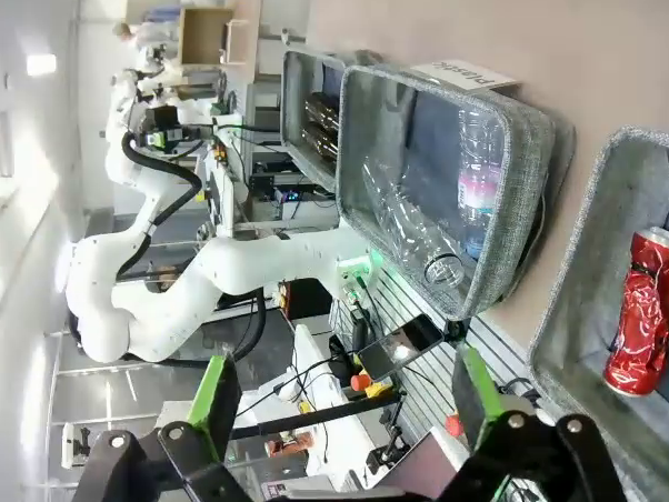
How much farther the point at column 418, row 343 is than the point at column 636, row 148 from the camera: 45.7 centimeters.
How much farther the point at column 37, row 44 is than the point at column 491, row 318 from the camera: 204.9 centimeters.
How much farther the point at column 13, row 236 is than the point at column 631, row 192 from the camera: 208.4 centimeters.
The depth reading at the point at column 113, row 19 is 341.8 centimeters.
